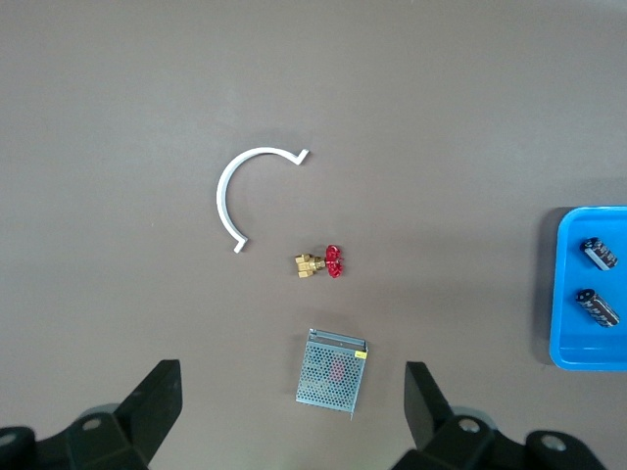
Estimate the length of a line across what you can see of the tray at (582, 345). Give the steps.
Actual span ≈ 26.2 cm
Edges: (588, 207), (588, 369)
Span in pixels = 369 − 207 = 162 px
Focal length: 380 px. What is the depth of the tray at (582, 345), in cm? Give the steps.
Depth = focal length × actual span / span in pixels = 380 × 26.2 / 162 = 61.5 cm
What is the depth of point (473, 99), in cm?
58.6
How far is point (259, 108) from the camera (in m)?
0.606
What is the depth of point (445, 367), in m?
0.650
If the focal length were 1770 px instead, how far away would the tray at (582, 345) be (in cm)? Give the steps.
Depth = focal length × actual span / span in pixels = 1770 × 26.2 / 162 = 286.3 cm
